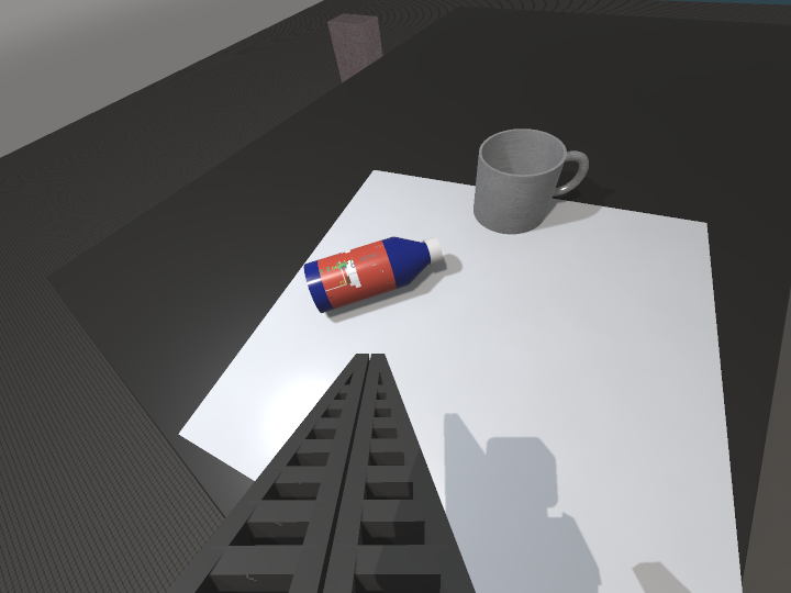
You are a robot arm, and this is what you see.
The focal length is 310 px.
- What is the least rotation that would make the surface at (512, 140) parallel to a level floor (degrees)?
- approximately 90°
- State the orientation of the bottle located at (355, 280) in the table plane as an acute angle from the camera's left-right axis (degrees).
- approximately 17°
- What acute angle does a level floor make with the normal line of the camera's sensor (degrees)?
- approximately 55°
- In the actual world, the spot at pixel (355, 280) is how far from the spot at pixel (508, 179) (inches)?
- approximately 7.6 in
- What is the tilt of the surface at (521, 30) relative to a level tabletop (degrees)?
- approximately 0°
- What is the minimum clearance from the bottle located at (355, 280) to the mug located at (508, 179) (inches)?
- approximately 3.2 in
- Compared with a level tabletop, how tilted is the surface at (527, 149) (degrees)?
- approximately 90°
